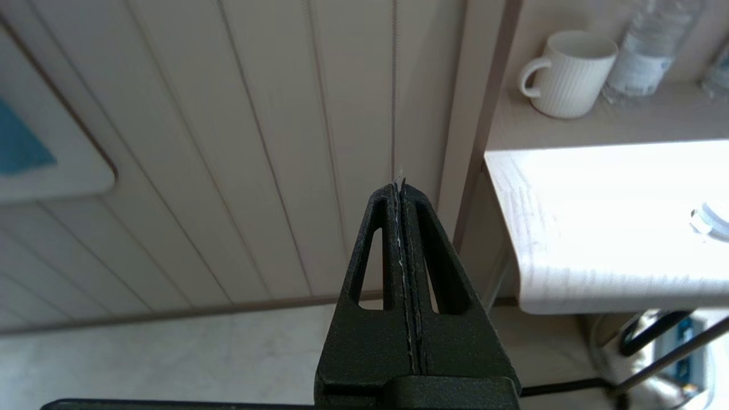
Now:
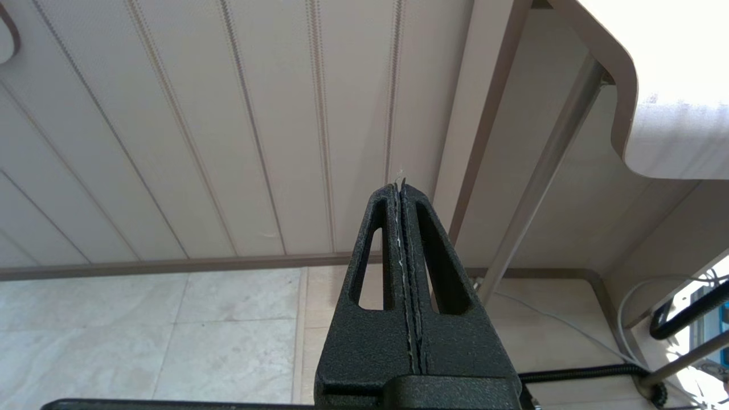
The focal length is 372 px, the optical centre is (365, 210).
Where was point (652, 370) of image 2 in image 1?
[619, 382]
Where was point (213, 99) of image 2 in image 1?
[255, 197]
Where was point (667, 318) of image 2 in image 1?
[634, 336]
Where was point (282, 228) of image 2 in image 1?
[308, 276]
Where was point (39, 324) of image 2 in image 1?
[118, 364]
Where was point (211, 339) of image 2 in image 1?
[257, 371]
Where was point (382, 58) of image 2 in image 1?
[382, 165]
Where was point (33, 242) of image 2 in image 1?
[108, 297]
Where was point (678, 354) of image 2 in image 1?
[641, 367]
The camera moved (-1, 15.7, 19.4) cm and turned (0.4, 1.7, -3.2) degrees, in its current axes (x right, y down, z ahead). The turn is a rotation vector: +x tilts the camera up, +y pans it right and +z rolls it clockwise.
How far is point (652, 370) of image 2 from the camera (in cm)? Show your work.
Same point in image 1: (619, 382)
Lens distortion: small
Without the rotation = (619, 382) rotated by (-0.4, -1.7, 3.2) degrees = (594, 395)
Disparity in x = 594 - 652 = -58 px
Pixels from centre = 594 - 365 = 229 px
Depth = (focal length * move right - pixels from centre * move ahead) / disparity = (372 * (-1) - 229 * 19.4) / (-58) = (-372 - 4442.6) / (-58) = -4814.6 / (-58) = 83.0 cm
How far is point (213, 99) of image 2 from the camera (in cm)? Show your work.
Same point in image 1: (255, 197)
Lens distortion: small
Without the rotation = (255, 197) rotated by (-0.4, -1.7, 3.2) degrees = (244, 193)
Disparity in y = 193 - 99 = 94 px
Pixels from centre = 193 - 210 = -17 px
Depth = (focal length * move down - pixels from centre * move ahead) / disparity = (372 * 15.7 - (-17) * 19.4) / 94 = (5840.4 - (-329.8)) / 94 = 6170.2 / 94 = 65.6 cm
